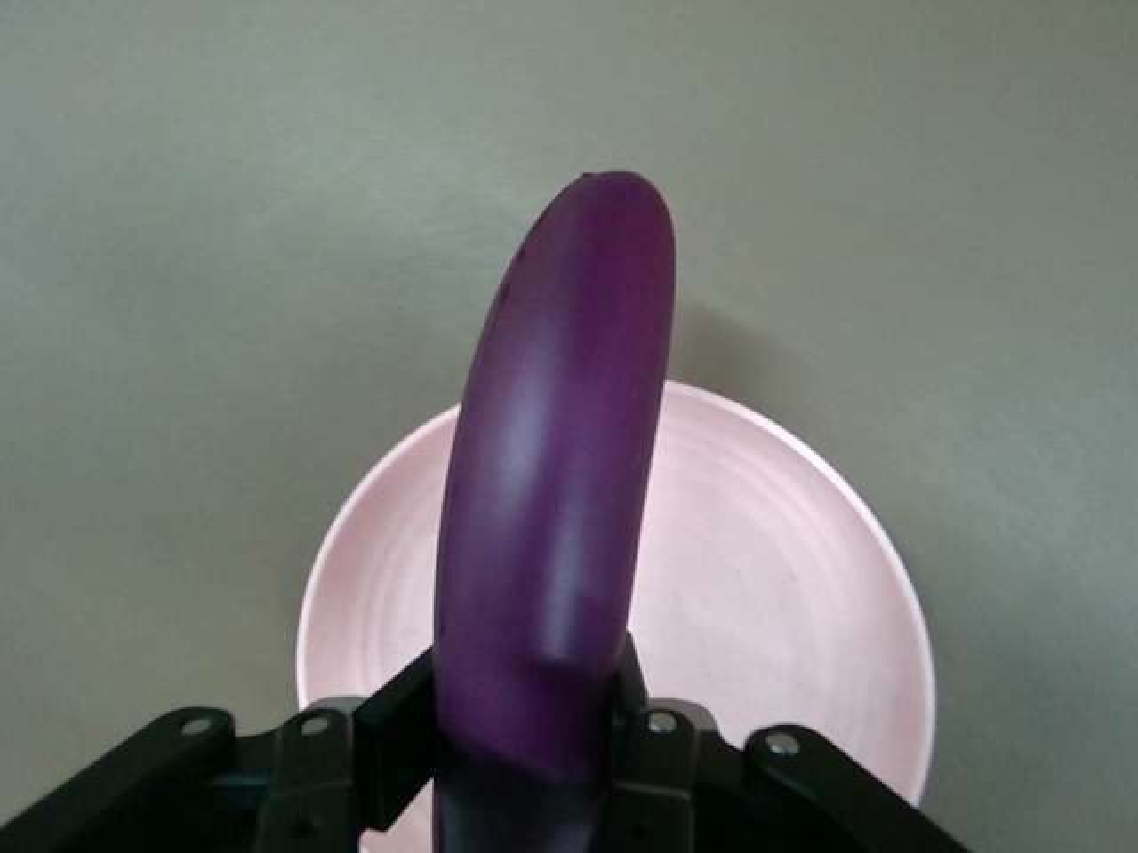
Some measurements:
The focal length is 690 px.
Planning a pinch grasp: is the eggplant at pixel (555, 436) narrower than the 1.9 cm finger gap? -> no
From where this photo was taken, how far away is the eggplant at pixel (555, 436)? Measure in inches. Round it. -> 4 in
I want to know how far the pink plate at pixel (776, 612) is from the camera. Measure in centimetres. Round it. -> 23 cm
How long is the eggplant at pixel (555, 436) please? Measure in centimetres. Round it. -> 11 cm
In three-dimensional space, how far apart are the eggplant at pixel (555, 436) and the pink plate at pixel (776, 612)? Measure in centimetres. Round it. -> 14 cm
